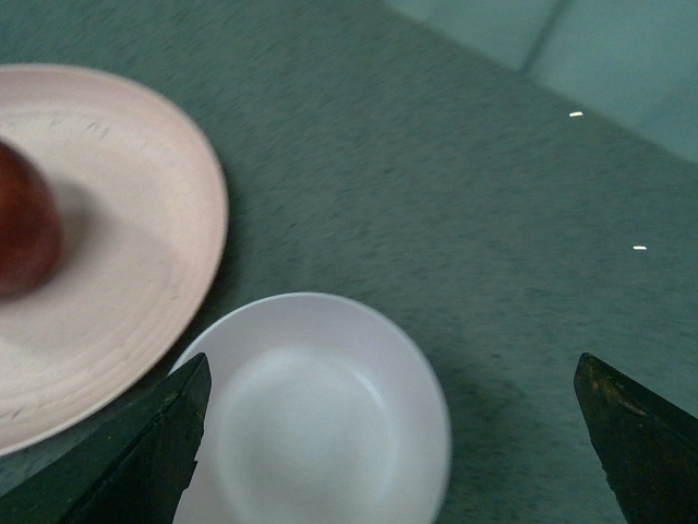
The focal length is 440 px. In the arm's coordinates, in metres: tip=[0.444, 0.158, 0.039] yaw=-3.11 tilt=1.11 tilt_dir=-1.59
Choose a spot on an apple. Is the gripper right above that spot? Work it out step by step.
Apple: at (29, 221)
Spot straight below the gripper: (336, 464)
Gap right in the picture ≈ -0.156 m
Gap up in the picture ≈ 0.096 m
Picture right, in the arm's axes = (cos(yaw), sin(yaw)) = (cos(-3.11), sin(-3.11)) = (-1.000, -0.032)
Picture up, in the arm's axes = (-sin(yaw), cos(yaw)) = (0.032, -1.000)
Move = gap right × picture right + gap up × picture up = -0.156 × (-1.000, -0.032) + 0.096 × (0.032, -1.000) = (0.159, -0.091) m
Goal = tip + move = (0.444, 0.158) + (0.159, -0.091) = (0.603, 0.067) m
Length of the move = √(0.159² + (-0.091)²) = 0.183 m
Lined up (within 0.02 m)? 0.183 ≥ 0.02, so no
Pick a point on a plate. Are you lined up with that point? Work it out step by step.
Plate: at (134, 175)
Spot straight below the gripper: (336, 464)
Gap right in the picture ≈ -0.138 m
Gap up in the picture ≈ 0.169 m
Picture right, in the arm's axes = (cos(yaw), sin(yaw)) = (cos(-3.11), sin(-3.11)) = (-1.000, -0.032)
Picture up, in the arm's axes = (-sin(yaw), cos(yaw)) = (0.032, -1.000)
Move = gap right × picture right + gap up × picture up = -0.138 × (-1.000, -0.032) + 0.169 × (0.032, -1.000) = (0.143, -0.165) m
Goal = tip + move = (0.444, 0.158) + (0.143, -0.165) = (0.587, -0.007) m
Length of the move = √(0.143² + (-0.165)²) = 0.218 m
Lined up (within 0.02 m)? 0.218 ≥ 0.02, so no
